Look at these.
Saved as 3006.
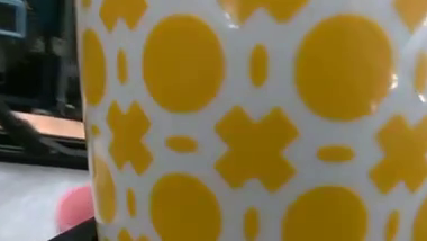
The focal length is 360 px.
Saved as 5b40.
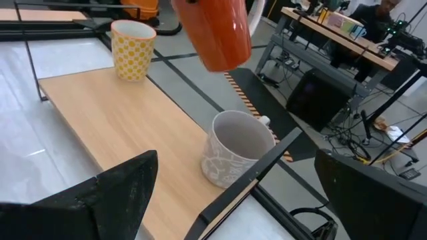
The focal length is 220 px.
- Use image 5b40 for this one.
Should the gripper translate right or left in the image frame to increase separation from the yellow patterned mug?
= right
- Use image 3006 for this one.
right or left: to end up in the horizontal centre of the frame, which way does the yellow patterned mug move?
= left
